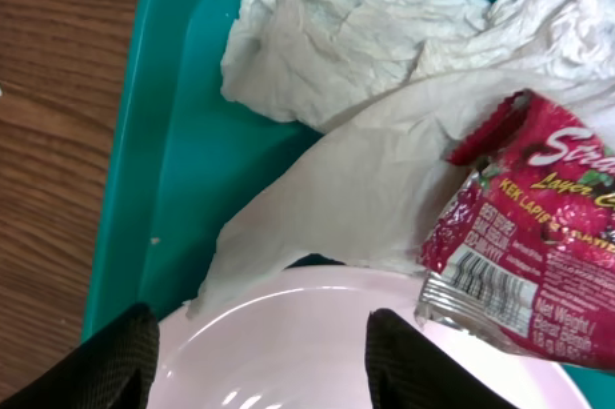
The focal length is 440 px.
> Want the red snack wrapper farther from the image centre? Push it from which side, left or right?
left
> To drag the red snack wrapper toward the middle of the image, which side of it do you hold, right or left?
left
